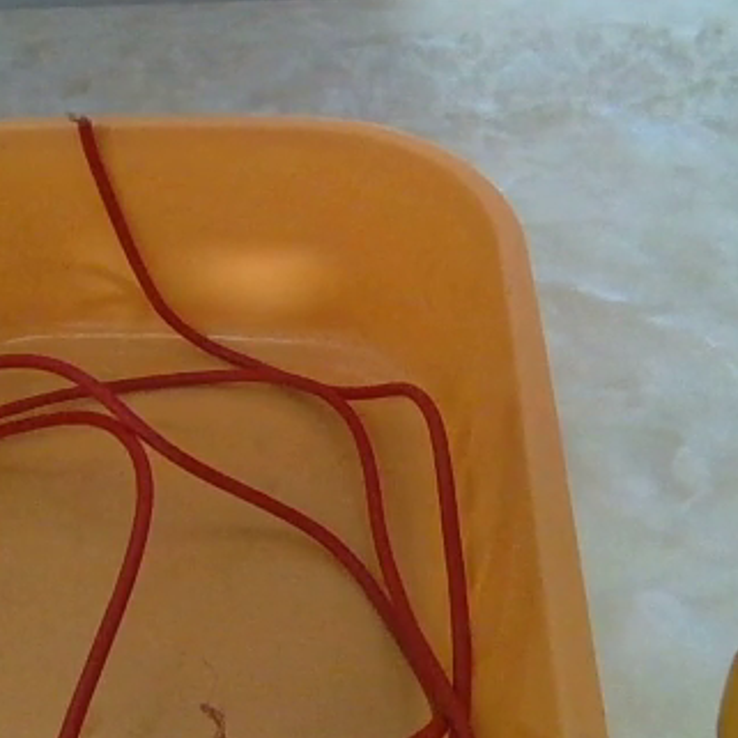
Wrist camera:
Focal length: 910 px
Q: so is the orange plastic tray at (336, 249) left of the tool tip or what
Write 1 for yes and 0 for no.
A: 0
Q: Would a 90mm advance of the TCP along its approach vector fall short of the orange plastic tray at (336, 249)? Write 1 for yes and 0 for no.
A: 1
